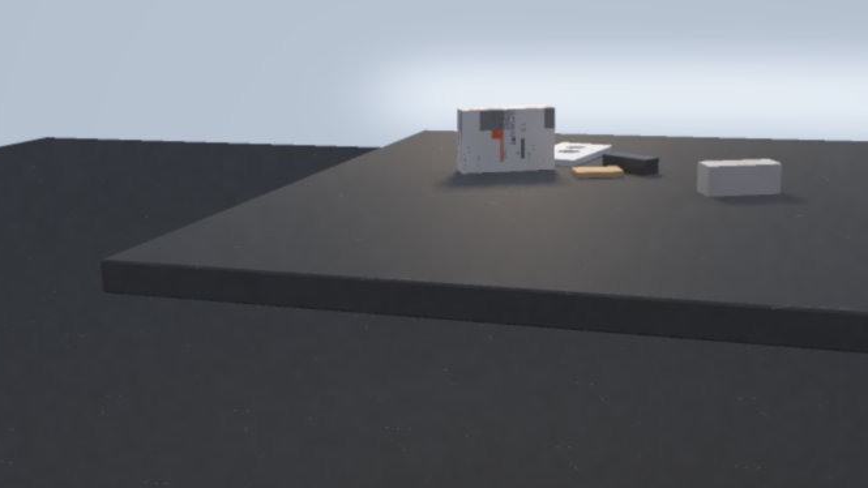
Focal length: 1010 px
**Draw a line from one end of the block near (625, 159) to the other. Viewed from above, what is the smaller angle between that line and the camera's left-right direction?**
50 deg

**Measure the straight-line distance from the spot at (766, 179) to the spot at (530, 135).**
303 mm

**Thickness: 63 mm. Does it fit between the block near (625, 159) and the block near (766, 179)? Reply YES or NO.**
YES

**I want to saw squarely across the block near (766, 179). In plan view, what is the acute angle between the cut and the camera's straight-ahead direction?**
6 deg

